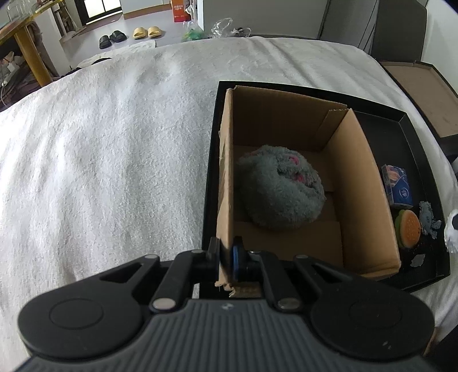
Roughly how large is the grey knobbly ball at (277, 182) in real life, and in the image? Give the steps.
Physical span ≈ 8.5 cm
Edges: (261, 147), (298, 227)
Apparent span = √((298 - 261)² + (227 - 147)²) = 88 px
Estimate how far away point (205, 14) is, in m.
0.965
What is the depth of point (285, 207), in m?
0.180
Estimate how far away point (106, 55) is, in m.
1.151
